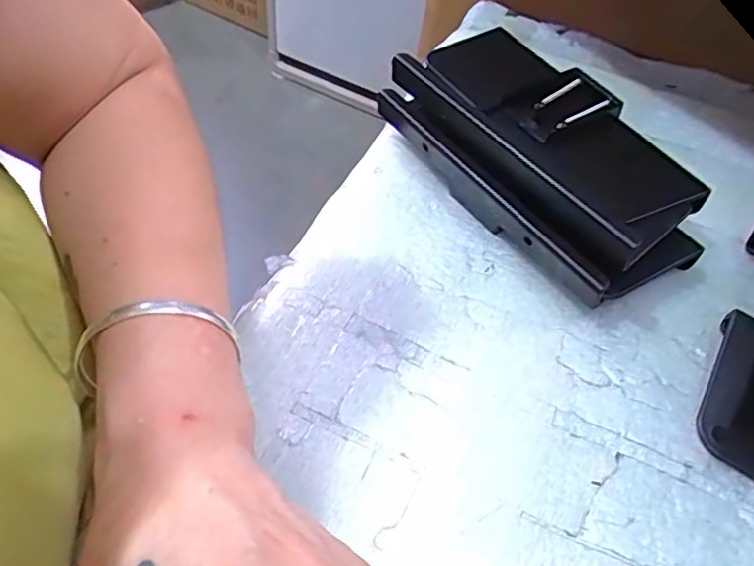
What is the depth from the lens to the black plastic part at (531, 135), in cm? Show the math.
Opposite edges: (399, 54), (639, 261)
Physical span across the line of sight: about 17.3 cm
Span in pixels = sqrt((639 - 399)^2 + (261 - 54)^2) = 317 px
Focal length: about 640 px
Depth = focal length * physical span / span in pixels = 640 * 17.3 / 317 = 34.9 cm
